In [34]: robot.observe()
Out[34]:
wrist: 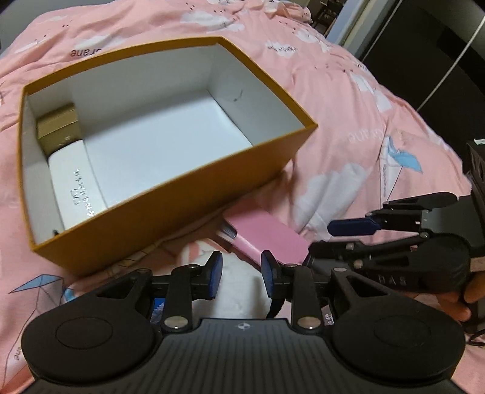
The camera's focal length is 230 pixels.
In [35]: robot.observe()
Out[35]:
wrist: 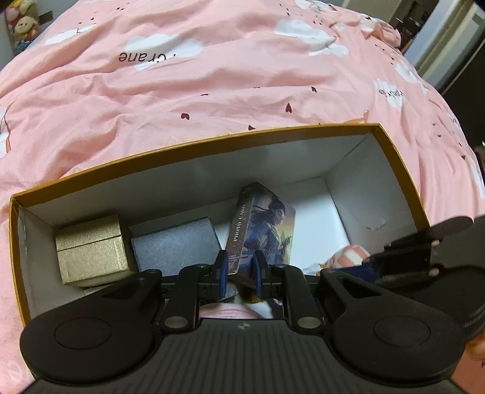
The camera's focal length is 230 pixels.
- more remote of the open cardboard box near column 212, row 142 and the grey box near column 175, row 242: grey box
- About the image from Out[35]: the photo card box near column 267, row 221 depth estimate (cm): 19
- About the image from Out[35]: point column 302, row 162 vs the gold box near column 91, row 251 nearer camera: gold box near column 91, row 251
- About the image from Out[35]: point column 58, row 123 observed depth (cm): 19
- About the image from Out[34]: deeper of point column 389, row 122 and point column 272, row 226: point column 389, row 122
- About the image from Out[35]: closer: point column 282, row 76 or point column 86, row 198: point column 86, row 198
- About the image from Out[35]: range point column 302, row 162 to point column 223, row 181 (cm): 8
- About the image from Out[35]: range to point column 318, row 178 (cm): 27
